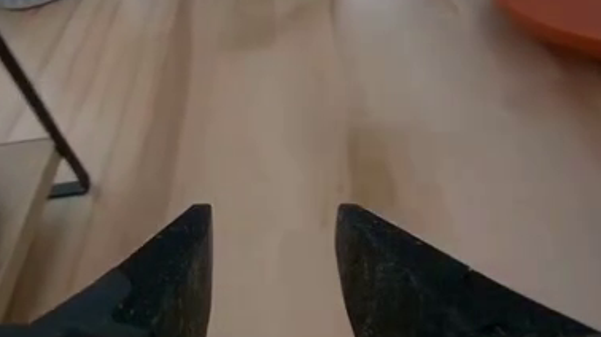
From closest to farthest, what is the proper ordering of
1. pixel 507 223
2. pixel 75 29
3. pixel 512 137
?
pixel 507 223 → pixel 512 137 → pixel 75 29

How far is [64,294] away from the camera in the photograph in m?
0.274

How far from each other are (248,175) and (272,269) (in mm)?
68

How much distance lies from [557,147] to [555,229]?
5.6 centimetres

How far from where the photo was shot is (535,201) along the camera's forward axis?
0.919 feet

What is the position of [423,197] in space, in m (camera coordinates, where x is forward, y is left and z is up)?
(0.290, -0.065, -0.015)

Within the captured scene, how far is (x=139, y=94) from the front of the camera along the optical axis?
386mm

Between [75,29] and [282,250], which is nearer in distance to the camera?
[282,250]

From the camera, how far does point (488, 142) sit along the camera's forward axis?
31.0 centimetres

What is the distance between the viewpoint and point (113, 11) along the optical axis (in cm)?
48.3

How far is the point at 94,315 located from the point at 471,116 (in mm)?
299

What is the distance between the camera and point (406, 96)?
1.134 feet

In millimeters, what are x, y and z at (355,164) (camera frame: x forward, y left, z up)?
(312, -31, 3)

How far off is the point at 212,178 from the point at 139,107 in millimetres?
103

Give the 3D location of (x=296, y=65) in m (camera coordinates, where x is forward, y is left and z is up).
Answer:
(0.383, 0.004, 0.077)

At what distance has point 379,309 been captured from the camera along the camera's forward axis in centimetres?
8.6

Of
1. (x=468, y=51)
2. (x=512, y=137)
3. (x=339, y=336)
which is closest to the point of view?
(x=339, y=336)

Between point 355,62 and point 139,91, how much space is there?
0.166 m

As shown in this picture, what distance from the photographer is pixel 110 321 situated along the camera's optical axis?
0.193 feet

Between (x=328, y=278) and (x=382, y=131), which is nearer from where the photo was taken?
(x=328, y=278)

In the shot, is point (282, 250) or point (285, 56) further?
point (285, 56)

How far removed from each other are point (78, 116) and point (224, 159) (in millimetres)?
136

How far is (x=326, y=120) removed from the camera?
1.116 feet
